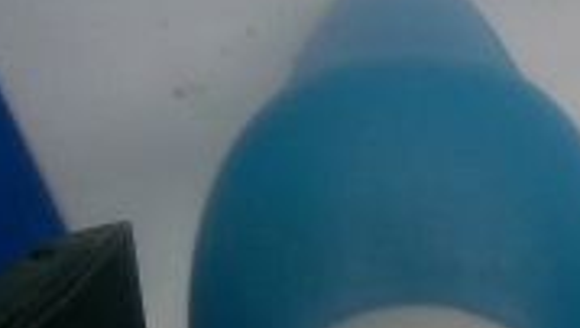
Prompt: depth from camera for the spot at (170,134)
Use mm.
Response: 247 millimeters

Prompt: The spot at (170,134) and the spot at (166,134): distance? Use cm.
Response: 0.1 centimeters

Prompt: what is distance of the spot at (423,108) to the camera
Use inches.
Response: 2.9 inches

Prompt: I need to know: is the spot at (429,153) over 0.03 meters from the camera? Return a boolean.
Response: true

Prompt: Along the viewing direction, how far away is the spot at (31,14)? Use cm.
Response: 24.1 centimeters

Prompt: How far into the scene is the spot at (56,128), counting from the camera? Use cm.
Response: 25.1 centimeters

